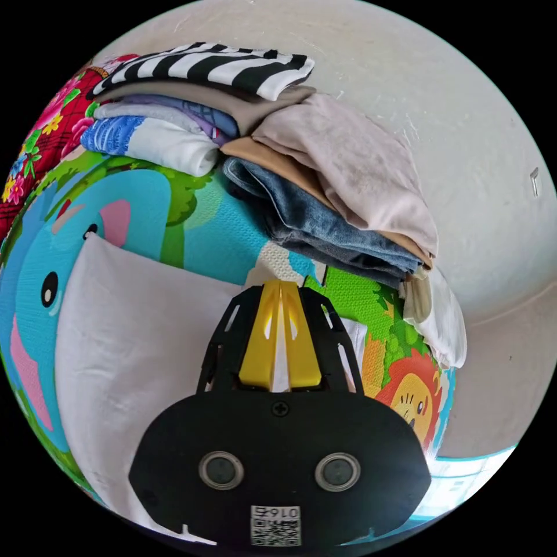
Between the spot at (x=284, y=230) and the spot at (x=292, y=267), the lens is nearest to the spot at (x=284, y=230).
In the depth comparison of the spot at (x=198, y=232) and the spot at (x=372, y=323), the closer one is the spot at (x=198, y=232).
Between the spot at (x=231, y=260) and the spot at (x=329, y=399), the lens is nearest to the spot at (x=329, y=399).
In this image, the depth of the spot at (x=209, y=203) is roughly 260 millimetres.
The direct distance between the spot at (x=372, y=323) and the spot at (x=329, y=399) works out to 317 millimetres.
